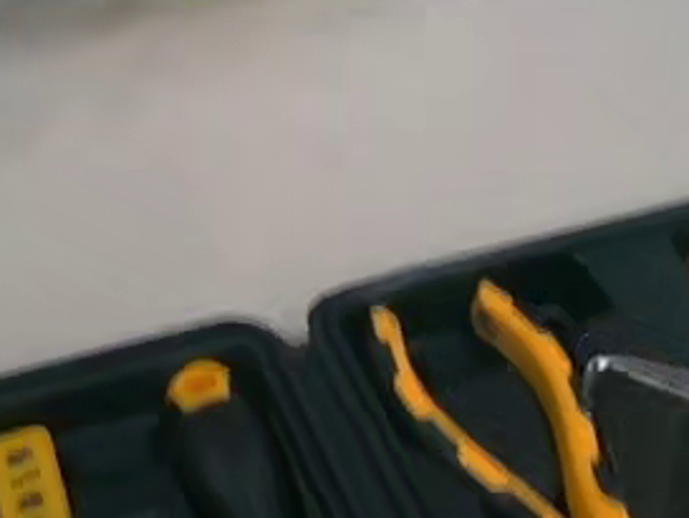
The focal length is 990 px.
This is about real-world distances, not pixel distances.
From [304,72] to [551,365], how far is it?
0.605ft

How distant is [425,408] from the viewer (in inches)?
10.51

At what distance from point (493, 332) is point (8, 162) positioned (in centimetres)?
18.9

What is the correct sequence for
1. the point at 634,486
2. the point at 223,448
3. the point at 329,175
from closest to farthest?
the point at 634,486, the point at 223,448, the point at 329,175

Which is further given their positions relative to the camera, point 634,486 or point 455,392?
point 455,392

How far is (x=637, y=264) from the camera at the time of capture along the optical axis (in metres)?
0.32

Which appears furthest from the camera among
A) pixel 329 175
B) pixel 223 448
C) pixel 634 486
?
pixel 329 175

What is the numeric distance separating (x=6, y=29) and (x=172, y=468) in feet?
0.82

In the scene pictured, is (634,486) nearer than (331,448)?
Yes

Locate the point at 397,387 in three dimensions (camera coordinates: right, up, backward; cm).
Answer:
(1.4, -3.5, -27.1)

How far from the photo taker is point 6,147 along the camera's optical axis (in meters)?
0.37

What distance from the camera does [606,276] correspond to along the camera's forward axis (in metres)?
0.31

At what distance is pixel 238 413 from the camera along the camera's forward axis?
0.853ft

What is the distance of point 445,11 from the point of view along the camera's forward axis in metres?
0.45

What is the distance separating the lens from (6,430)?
26.0cm

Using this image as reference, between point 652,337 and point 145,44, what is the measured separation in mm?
241

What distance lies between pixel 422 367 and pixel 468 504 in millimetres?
50

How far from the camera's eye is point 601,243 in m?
0.32

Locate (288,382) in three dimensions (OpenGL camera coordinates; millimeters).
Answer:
(-15, -33, -268)

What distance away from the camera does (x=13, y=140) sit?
36.8 cm

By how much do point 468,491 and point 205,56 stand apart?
23.6 centimetres

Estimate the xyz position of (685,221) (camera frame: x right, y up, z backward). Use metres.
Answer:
(0.106, 0.012, -0.330)

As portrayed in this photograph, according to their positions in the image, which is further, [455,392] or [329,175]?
[329,175]
